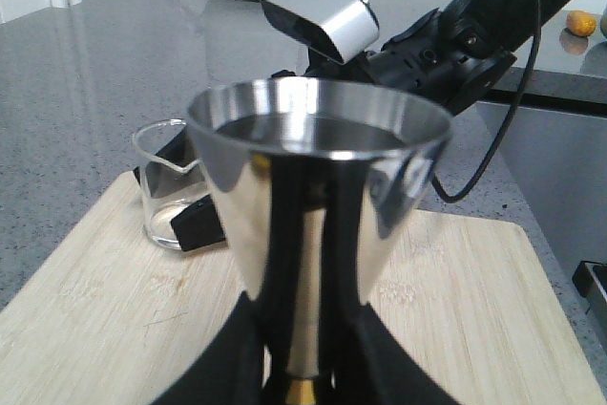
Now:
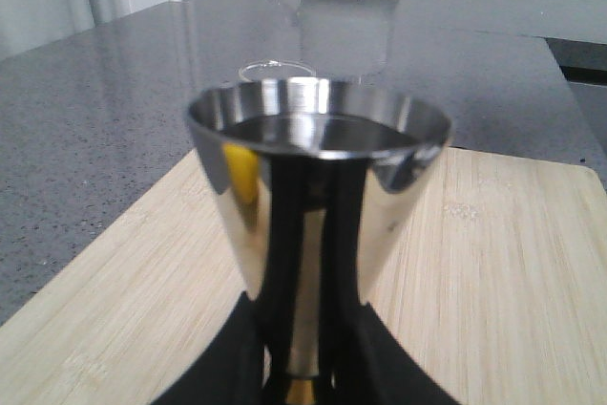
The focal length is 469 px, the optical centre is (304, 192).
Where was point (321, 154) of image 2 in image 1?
moved
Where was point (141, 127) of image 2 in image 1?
[12, 185]
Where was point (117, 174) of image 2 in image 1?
out of view
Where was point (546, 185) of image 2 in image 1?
[478, 250]
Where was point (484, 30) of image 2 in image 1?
hidden
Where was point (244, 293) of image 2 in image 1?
on the gripper
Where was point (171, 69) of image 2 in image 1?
[52, 99]
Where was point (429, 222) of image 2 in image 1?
hidden
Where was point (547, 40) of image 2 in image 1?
hidden
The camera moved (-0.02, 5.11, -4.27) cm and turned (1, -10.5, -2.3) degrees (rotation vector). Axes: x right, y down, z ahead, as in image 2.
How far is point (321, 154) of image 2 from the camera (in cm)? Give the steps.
Same point in image 1: it moved, so can't triangulate
Depth: about 6.5 cm
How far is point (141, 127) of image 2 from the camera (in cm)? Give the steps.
Same point in image 1: (12, 185)
Lens distortion: small
Corrected for the turn = (12, 185) rotated by (-1, 10.5, 2.3) degrees = (120, 184)
Parallax in y = 184 - 127 = 57 px
Pixels from centre = 184 - 192 = -8 px
Depth = (focal length * move down - pixels from centre * move ahead) / parallax = (469 * 5.11 - (-8) * (-4.27)) / 57 = (2396.59 - 34.16) / 57 = 2362.43 / 57 = 41.4 cm
